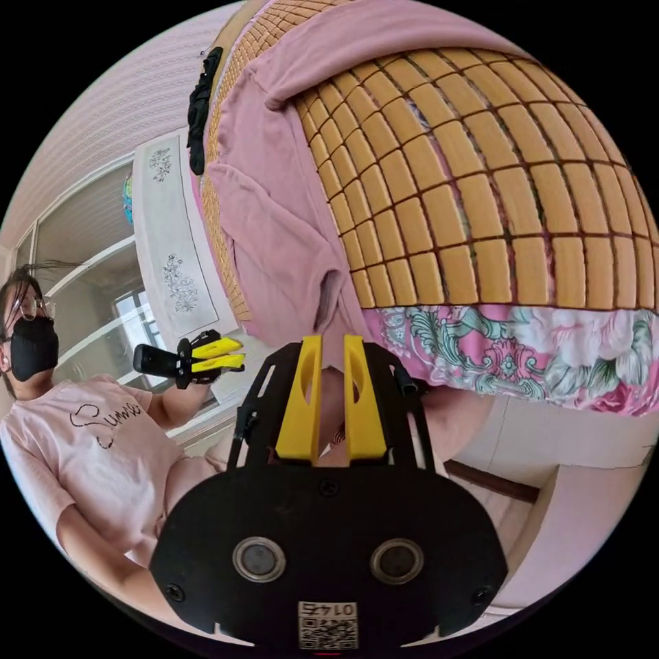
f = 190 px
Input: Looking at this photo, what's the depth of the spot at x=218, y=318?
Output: Approx. 120.7 cm
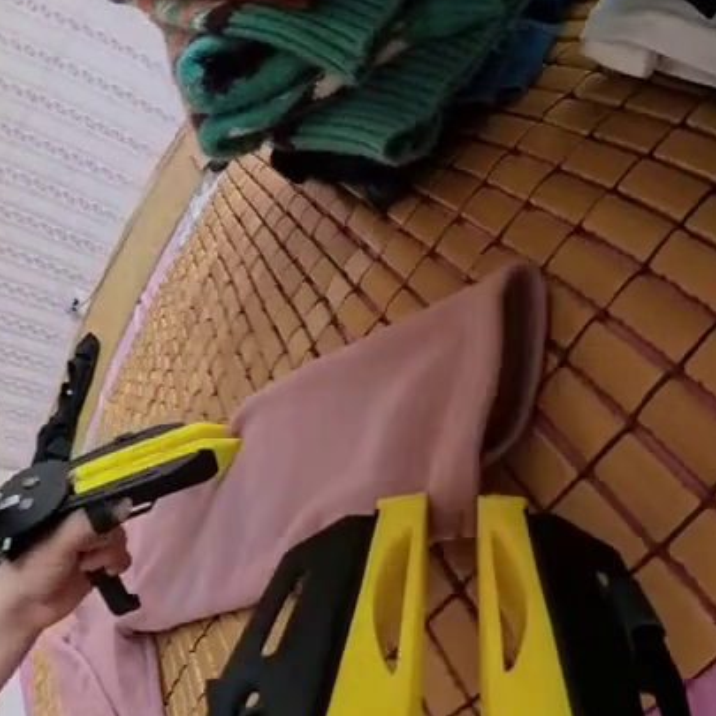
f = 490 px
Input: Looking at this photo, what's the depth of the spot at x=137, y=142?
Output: Approx. 151.8 cm
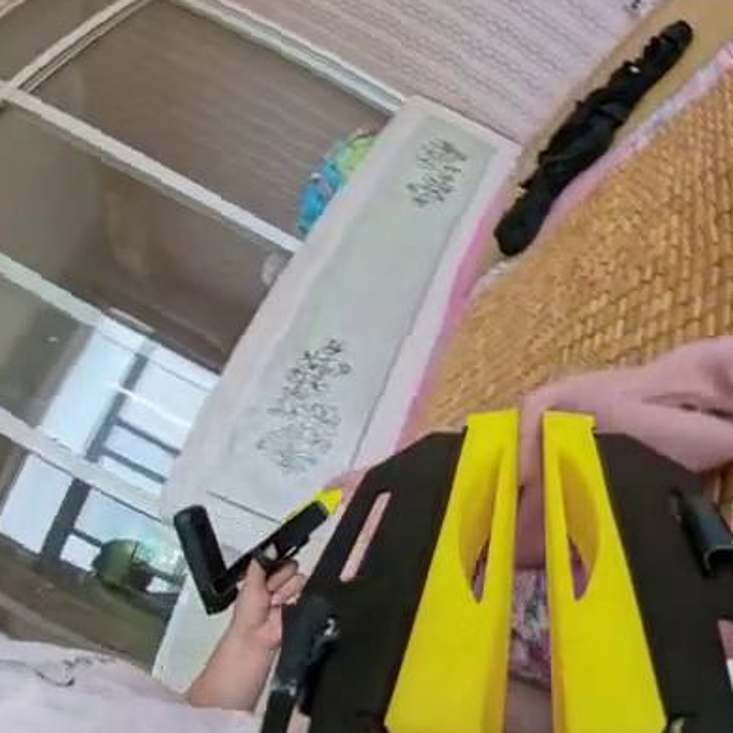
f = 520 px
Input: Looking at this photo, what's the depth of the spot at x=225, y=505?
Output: Approx. 139.1 cm
